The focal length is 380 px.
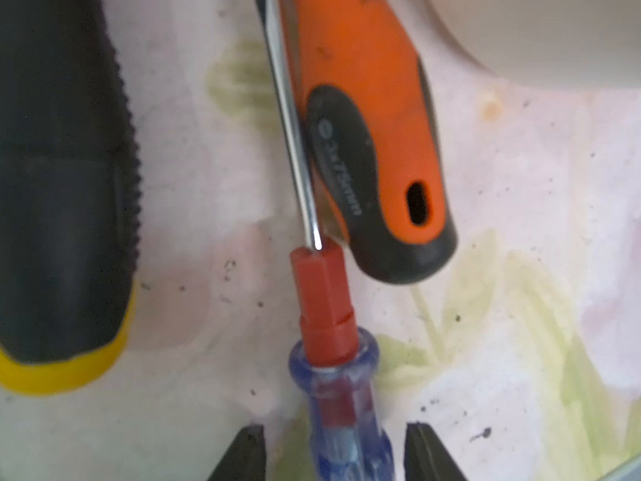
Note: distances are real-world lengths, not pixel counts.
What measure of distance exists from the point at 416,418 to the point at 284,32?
100 mm

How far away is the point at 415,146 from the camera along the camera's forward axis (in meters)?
0.066

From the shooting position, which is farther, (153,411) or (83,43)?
(153,411)

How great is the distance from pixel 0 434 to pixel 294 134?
0.085 m

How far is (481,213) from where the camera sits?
0.339 feet

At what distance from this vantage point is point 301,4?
2.64 inches

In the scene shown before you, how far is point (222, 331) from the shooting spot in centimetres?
9.2

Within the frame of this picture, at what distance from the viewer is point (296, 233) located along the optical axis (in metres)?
0.091

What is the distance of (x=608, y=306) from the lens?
123 mm

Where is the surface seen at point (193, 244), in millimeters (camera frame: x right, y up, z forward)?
(-28, -1, 86)

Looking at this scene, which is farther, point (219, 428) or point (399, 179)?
point (219, 428)

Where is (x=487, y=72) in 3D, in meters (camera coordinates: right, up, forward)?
(0.042, 0.040, 0.095)

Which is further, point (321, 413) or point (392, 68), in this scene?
point (321, 413)

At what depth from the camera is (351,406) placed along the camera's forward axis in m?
0.085

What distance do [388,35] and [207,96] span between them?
0.038 m

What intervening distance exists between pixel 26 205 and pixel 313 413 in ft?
0.214

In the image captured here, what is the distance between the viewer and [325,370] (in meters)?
0.083

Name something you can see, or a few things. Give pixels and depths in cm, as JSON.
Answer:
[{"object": "screwdriver", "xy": [349, 466], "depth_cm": 8.9}]
